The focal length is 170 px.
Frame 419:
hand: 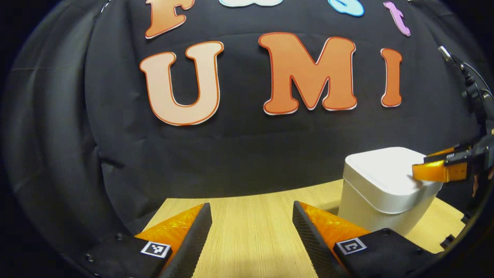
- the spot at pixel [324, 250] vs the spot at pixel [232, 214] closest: the spot at pixel [324, 250]
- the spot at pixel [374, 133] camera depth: 58 centimeters
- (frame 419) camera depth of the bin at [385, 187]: 19 centimeters
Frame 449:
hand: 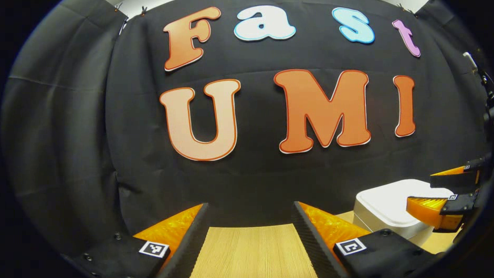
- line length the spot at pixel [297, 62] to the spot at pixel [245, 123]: 30 centimeters
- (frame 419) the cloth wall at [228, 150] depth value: 59 centimeters
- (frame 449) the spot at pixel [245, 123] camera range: 54 centimeters
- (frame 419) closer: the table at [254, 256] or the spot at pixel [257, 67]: the table at [254, 256]
